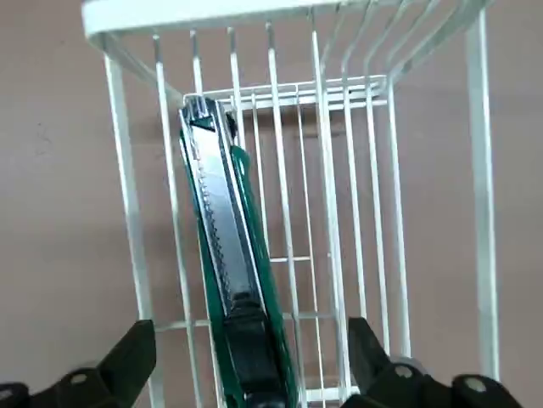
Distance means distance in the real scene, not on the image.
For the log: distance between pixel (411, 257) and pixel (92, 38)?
0.299 meters
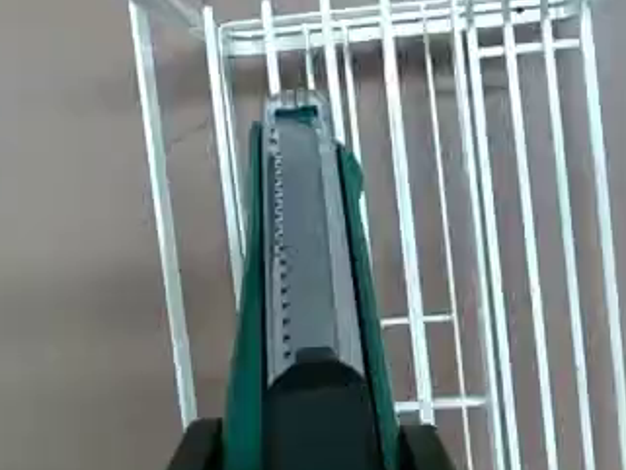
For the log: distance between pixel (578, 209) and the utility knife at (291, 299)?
0.256 meters
